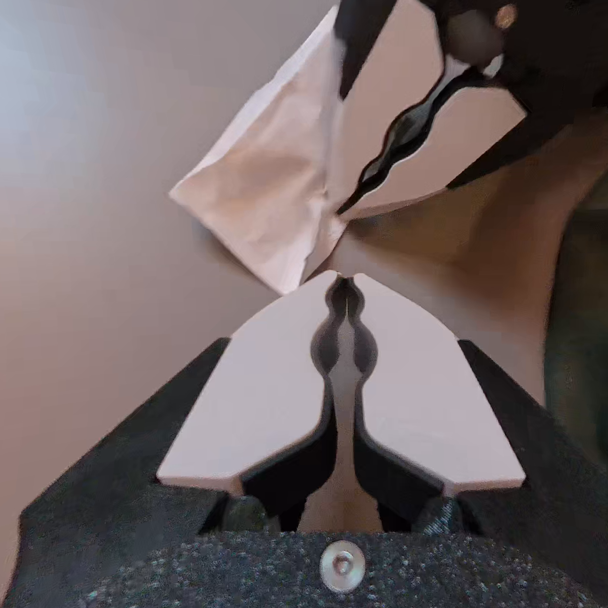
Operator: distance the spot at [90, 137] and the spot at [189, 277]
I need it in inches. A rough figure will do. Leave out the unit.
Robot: 3
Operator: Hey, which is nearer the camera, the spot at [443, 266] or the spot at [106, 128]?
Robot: spot at [106, 128]
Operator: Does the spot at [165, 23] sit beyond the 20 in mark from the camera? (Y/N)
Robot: N.
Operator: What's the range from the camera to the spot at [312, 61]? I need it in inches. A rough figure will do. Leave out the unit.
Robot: 7
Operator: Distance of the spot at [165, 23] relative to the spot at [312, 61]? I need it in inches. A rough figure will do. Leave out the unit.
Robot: 3
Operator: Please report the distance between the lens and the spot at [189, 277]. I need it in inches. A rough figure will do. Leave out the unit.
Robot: 7
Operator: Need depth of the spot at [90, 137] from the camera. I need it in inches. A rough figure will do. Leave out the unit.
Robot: 7
